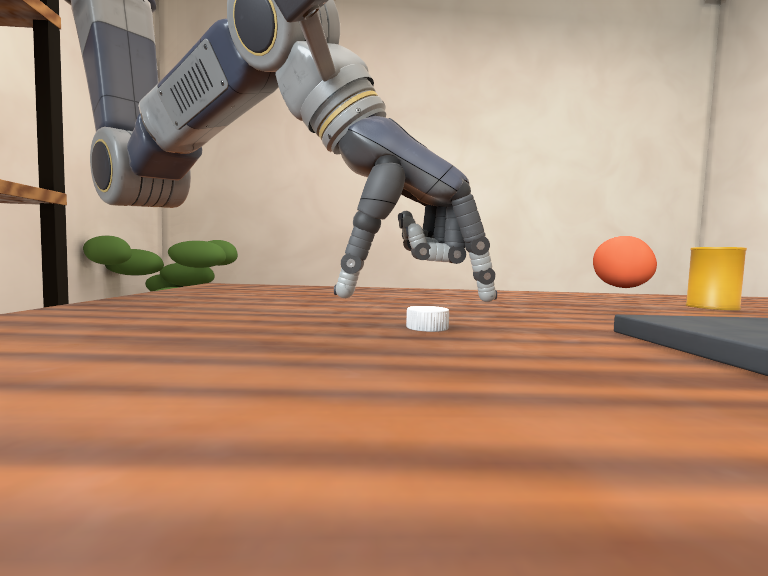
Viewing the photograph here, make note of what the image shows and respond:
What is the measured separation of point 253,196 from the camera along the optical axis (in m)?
2.490

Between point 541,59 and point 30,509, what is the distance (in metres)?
3.116

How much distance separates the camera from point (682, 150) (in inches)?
102.99

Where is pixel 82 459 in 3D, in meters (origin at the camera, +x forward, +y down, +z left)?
(0.098, 0.045, 0.078)

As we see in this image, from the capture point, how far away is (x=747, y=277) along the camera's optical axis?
91.70 inches

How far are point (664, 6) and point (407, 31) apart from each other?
175.0 cm

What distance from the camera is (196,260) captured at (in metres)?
1.878

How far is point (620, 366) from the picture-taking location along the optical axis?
20.5 centimetres

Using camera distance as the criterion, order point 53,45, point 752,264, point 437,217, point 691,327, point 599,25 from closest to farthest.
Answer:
point 691,327
point 437,217
point 53,45
point 752,264
point 599,25

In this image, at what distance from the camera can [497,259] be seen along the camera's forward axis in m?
2.606

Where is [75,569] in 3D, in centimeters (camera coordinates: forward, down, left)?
(6.4, 4.8, 5.2)

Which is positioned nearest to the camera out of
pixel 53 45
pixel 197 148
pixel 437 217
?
pixel 437 217

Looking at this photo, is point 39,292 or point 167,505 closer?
point 167,505

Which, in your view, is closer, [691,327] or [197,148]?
[691,327]

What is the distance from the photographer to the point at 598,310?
463mm

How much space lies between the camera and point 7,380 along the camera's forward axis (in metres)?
0.155

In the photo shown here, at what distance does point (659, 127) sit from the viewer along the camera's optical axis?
259.5 cm

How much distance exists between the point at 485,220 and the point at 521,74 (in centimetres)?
99.3

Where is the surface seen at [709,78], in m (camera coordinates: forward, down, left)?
(2.588, -1.439, -2.236)

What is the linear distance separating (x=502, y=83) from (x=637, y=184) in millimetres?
1170

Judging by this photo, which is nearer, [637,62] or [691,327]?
[691,327]

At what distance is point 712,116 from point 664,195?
61.4 centimetres

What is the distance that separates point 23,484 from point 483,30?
3058 millimetres
